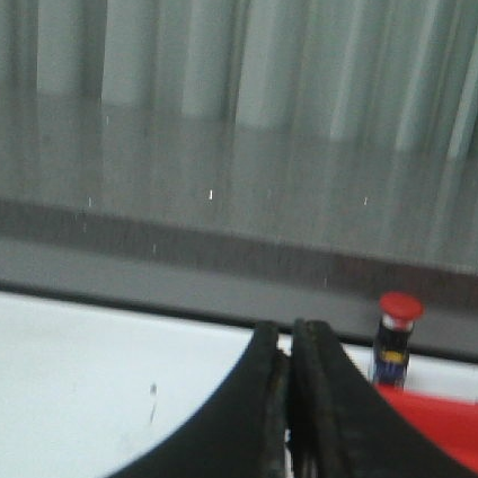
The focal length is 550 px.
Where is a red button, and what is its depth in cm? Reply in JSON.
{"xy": [400, 306], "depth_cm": 47.9}
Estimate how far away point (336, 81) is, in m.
1.121
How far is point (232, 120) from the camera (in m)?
1.188
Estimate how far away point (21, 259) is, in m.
0.556
